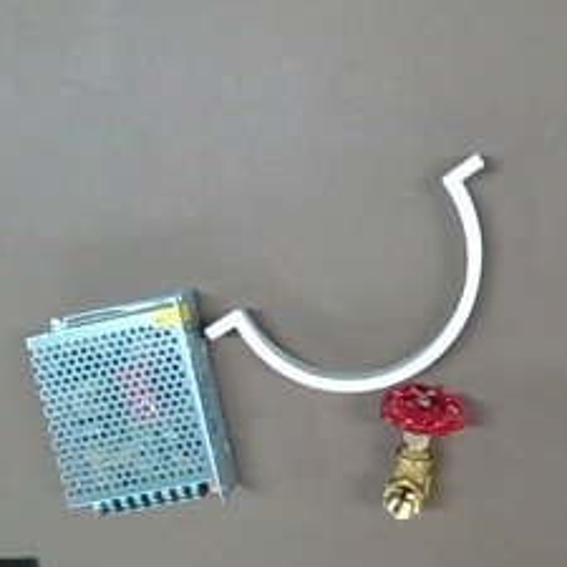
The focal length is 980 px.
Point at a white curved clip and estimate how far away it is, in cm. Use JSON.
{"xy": [328, 381], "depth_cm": 59.9}
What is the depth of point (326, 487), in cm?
62.4
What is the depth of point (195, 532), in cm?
63.5
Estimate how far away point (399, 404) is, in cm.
58.2
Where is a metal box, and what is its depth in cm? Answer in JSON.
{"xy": [122, 374], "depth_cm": 59.1}
